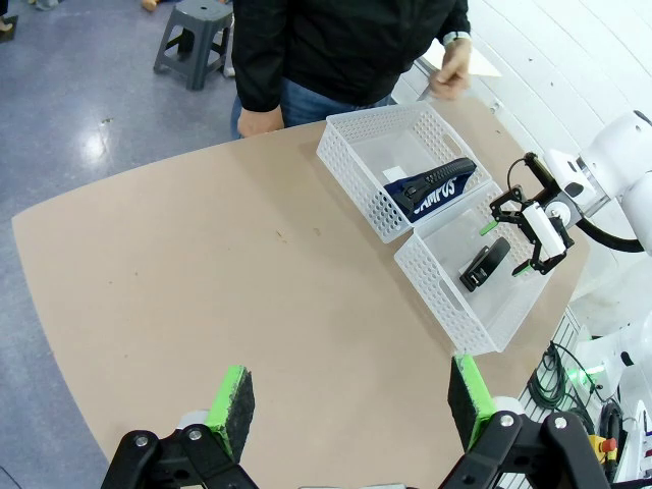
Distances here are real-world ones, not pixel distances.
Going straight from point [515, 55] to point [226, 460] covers 7.1 feet.
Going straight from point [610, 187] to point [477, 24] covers 5.9 feet.
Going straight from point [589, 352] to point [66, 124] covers 7.2 feet.
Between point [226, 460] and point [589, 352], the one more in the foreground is point [226, 460].
